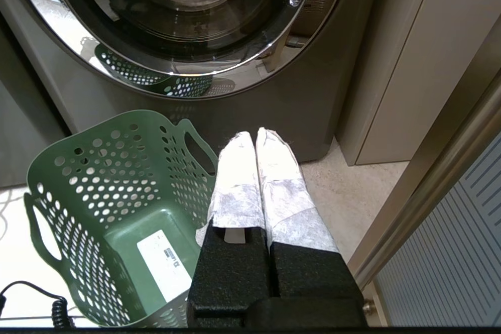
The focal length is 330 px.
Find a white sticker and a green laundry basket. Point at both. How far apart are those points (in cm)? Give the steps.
White sticker: at (164, 264), depth ≈ 73.5 cm
Green laundry basket: at (120, 185), depth ≈ 73.0 cm
Gap across the image ≈ 20.5 cm
Depth gap = 73.5 - 73.0 = 0.5 cm
Distance = √(gap across the image² + depth gap²) = √(20.5² + 0.5²) = 20.5 cm
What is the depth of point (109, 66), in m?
0.602
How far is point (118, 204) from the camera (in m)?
0.760
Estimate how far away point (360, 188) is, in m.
0.834
